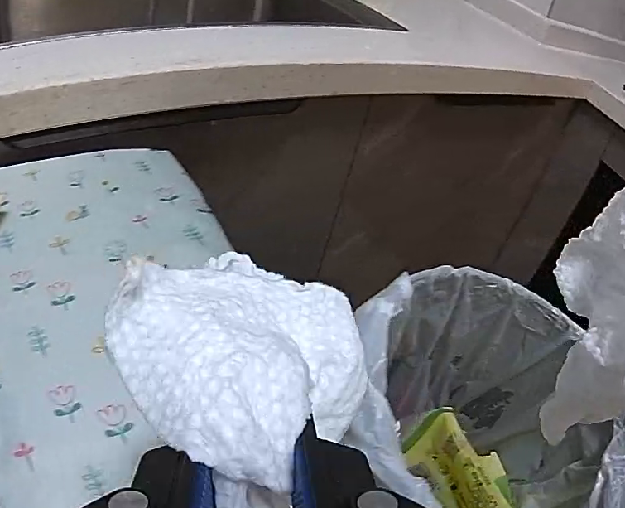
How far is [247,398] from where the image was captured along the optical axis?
99 mm

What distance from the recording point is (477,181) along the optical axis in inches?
32.85

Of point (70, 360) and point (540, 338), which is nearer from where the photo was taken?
point (70, 360)

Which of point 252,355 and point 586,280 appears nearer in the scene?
point 252,355

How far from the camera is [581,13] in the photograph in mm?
881

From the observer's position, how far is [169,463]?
0.09 metres

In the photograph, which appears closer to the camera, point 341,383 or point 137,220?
point 341,383

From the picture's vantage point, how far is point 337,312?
0.14m

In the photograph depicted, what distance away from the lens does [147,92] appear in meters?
0.41

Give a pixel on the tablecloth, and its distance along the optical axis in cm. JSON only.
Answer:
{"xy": [52, 265], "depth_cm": 30.9}

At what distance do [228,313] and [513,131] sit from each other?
0.79 metres

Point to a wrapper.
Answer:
(464, 471)

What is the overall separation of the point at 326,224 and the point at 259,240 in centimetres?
10.2

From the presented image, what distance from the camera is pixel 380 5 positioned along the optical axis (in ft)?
2.45

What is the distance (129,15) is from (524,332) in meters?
0.79

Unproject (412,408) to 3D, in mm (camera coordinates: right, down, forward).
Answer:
(102, 152, 488)

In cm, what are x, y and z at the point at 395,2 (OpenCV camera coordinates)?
(15.1, -42.9, 79.4)

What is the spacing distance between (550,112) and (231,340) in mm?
871

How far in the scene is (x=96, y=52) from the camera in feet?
1.38
